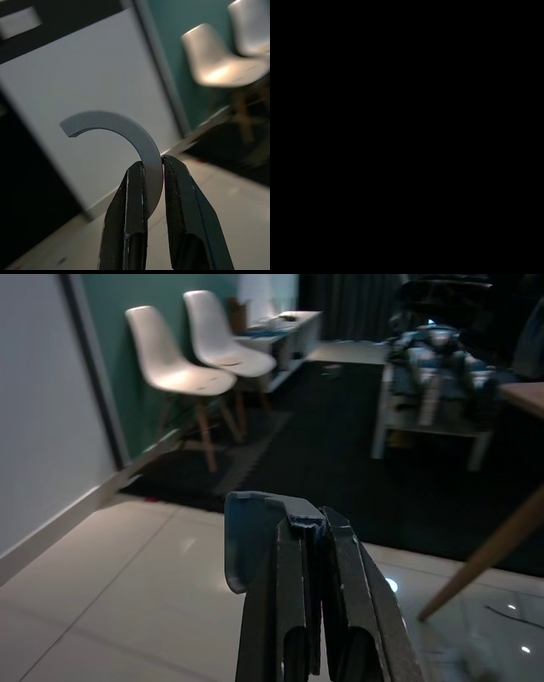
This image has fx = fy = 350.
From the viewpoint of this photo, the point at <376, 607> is 7.2 cm away.
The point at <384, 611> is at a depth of 7.1 cm.
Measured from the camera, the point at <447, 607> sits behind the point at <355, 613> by 94.7 cm.
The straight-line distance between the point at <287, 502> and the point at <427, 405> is 128.6 cm.
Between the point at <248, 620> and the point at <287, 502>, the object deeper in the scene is the point at <287, 502>.
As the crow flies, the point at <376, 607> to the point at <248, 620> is 2.7 cm.
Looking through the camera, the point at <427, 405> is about 124.5 cm away.
